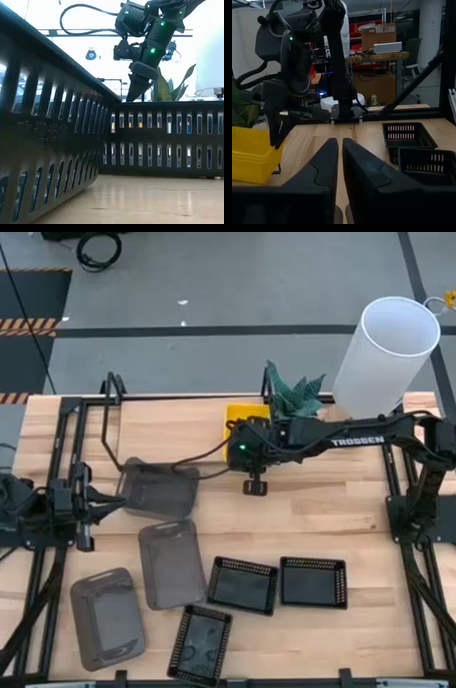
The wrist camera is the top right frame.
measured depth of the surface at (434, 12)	164.3 inches
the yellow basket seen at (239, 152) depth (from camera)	14.2 inches
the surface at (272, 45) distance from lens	13.0 inches
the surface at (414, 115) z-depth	32.1 inches
